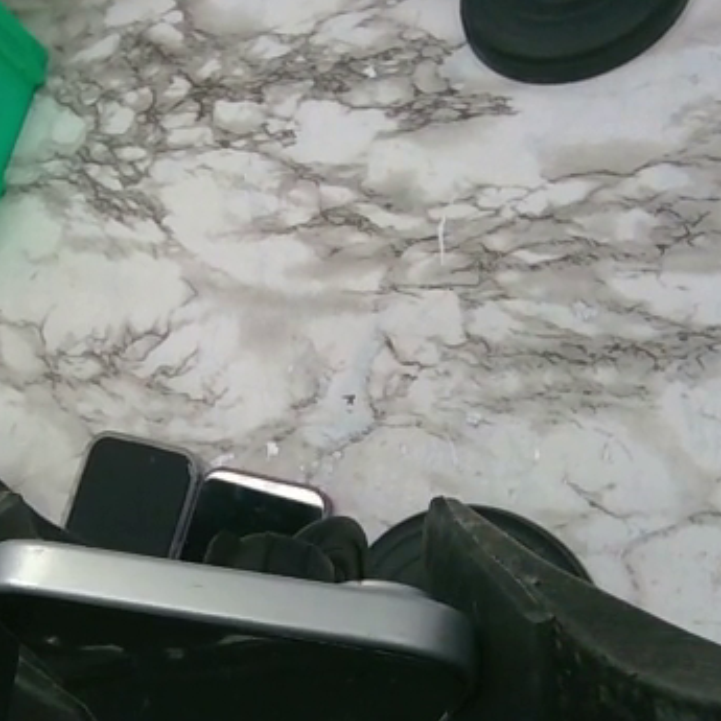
If a conveyor moved the phone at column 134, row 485 sideways until it reached the gripper, would it carry the phone left or right in the camera image?
right
Once the photo is flipped left to right, which side of the frame holds the phone, left or right?
right
